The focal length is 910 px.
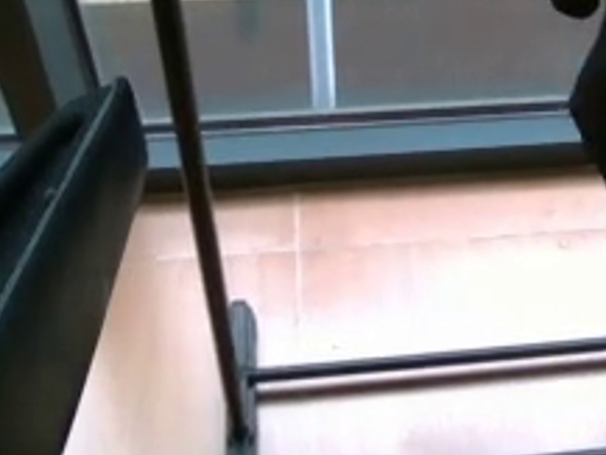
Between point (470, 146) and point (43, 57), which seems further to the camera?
point (470, 146)

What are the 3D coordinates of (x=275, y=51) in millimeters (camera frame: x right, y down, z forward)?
(-40, -281, 1432)

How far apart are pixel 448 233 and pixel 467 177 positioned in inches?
5.09

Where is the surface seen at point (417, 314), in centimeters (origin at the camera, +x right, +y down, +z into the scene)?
(17.5, 12.6, 136.3)

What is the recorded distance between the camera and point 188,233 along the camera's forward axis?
149.3 cm

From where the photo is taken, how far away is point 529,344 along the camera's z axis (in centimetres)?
129.1

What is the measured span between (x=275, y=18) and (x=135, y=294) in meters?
0.469

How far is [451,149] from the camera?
1.490m

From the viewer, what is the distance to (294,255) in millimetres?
1450

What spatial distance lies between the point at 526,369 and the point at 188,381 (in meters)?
0.476

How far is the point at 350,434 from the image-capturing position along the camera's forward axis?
124.9 cm

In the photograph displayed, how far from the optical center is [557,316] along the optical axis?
134.0 centimetres

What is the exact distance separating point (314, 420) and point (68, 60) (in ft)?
2.022

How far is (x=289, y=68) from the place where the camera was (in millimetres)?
1458

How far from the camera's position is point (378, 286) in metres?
1.398

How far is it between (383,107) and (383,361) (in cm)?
46.1

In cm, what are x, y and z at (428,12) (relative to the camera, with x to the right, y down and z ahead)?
(19.8, -33.7, 138.1)

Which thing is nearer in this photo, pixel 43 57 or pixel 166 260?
pixel 43 57

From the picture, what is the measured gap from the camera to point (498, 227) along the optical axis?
1.459 m

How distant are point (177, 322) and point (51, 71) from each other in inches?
15.83
